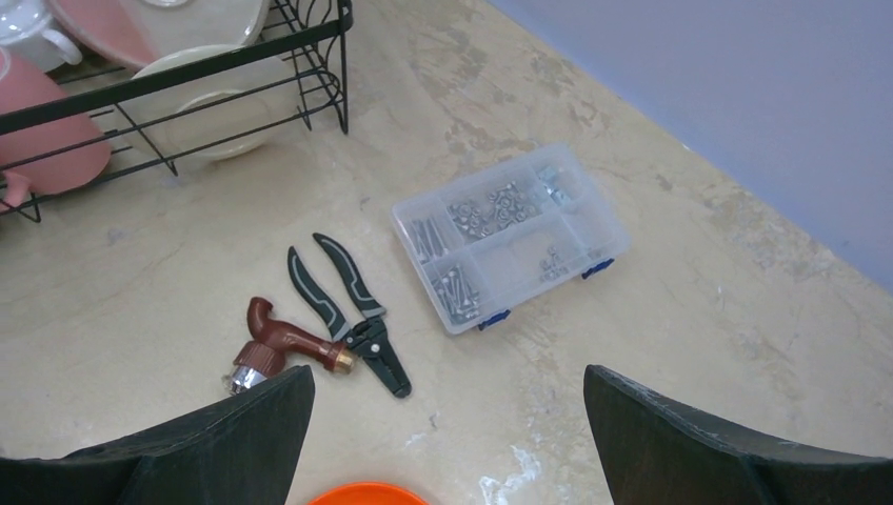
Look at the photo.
**Question:** For someone being photographed and looking back at this camera, is the white plate @ 264,107 on their left or right?
**Answer:** right

**Question:** If the camera rolled a half turn around its lens axis, which side of the image would the white plate @ 264,107 be on, right or left?
**Answer:** right

**Question:** Which gripper side, left or right, should face away from the pliers @ 366,341 for a sideways push, as the camera sees it?
**Answer:** right

